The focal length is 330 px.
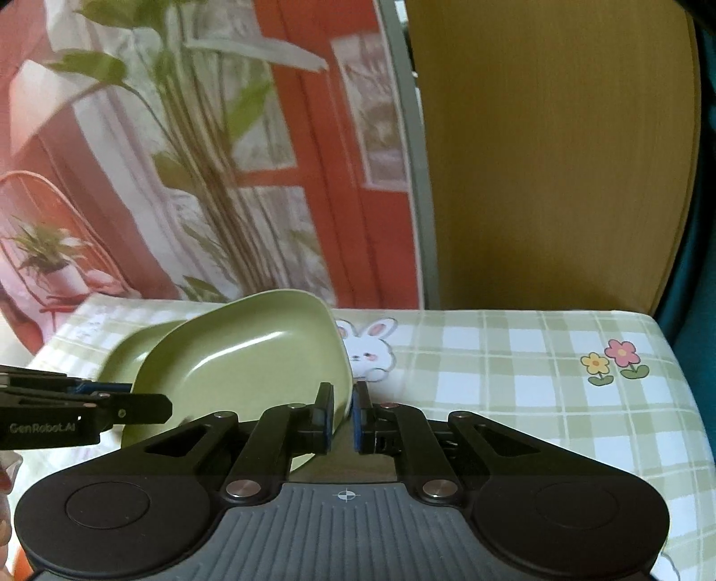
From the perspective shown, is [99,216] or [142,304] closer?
[99,216]

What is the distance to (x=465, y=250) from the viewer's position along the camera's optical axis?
0.36 metres

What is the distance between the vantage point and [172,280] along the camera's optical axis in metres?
0.51

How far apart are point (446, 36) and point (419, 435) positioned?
322mm

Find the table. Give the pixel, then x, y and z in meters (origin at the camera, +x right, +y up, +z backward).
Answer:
(514,371), at (0.152, -0.051, -0.266)

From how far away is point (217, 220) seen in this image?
390mm

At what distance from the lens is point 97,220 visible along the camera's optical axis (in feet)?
1.41

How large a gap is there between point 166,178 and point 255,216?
0.13 m

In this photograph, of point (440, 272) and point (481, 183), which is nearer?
point (481, 183)

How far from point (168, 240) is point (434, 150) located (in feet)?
1.23

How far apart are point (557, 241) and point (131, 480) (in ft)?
1.29

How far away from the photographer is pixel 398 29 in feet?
0.69

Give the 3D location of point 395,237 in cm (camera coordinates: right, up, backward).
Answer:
(5.6, 7.7, -33.9)

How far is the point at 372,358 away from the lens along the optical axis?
1.035 feet

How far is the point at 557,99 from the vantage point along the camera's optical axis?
0.22 meters

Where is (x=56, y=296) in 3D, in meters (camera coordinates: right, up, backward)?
(-0.712, 0.040, -0.619)

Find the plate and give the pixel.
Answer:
(250,371)

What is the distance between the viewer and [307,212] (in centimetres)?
34.7

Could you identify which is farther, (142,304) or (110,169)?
(142,304)
